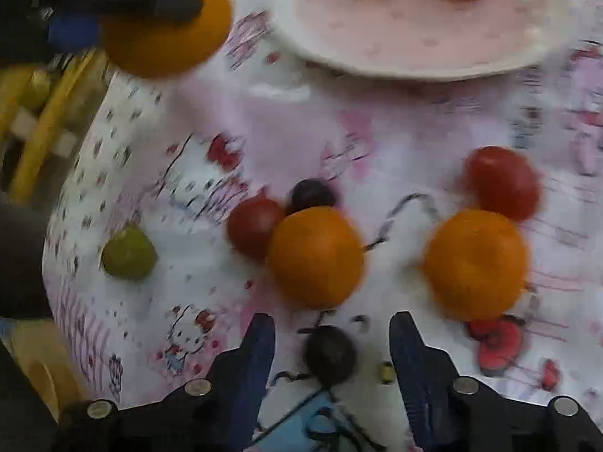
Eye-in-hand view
[request] Looking at the dark grape at (330, 356), how wide is it (meters)?
[reply] 0.022
[request] How far away from the viewer does the dark grape at (330, 356) sit (meters)?
[reply] 0.131
[request] Where along the depth axis is the green grape at (128, 252), counting from the camera (meters)?
[reply] 0.159
